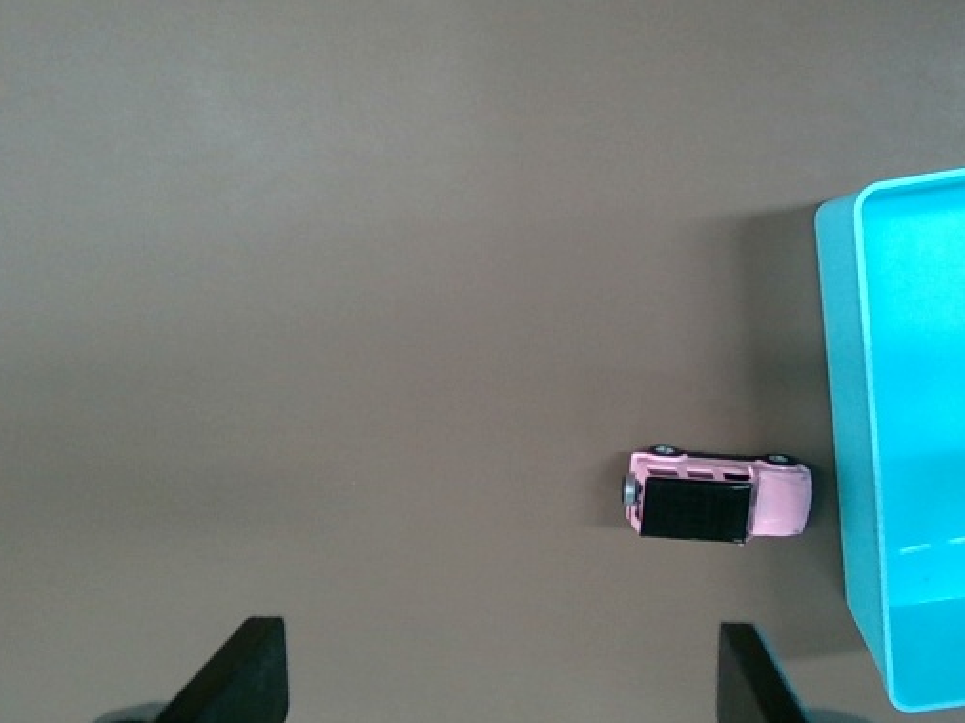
(1) gripper pushed 700 millimetres where it points... still short of the pink jeep toy? Reply YES or NO.
Solution: NO
(2) Left or right of the claw is the pink jeep toy?
Solution: right
